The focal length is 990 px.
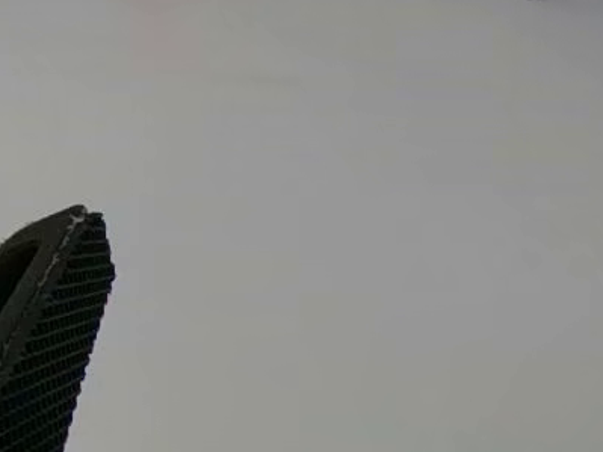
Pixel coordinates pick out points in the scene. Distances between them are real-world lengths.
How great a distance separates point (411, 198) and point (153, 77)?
0.139 meters

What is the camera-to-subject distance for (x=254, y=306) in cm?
32.0

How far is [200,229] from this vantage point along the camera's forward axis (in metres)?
0.353

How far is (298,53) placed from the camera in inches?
18.11

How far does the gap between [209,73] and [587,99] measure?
16.7 centimetres

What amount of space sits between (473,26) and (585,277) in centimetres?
19.5

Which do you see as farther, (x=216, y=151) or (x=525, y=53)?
(x=525, y=53)

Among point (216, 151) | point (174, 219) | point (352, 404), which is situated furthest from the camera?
point (216, 151)

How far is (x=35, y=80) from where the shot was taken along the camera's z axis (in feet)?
1.447

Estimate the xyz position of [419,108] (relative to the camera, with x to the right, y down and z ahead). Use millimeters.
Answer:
(51, -50, 422)

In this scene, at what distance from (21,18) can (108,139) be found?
121 mm

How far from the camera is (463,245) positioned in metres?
0.344

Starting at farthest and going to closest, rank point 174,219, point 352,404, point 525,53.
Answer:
point 525,53
point 174,219
point 352,404

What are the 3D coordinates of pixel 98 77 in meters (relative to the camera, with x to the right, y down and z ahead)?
(-0.086, -0.064, 0.441)

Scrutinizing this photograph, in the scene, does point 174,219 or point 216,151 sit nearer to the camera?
point 174,219

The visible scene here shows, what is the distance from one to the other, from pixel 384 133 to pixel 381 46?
7.8cm

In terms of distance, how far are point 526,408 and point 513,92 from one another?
190mm

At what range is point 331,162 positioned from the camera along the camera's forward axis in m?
0.387

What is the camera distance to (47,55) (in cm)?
45.9

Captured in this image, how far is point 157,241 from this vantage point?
1.144 ft

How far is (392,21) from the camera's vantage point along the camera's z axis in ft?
1.598

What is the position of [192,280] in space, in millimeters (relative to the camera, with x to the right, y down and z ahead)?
(-35, 18, 332)
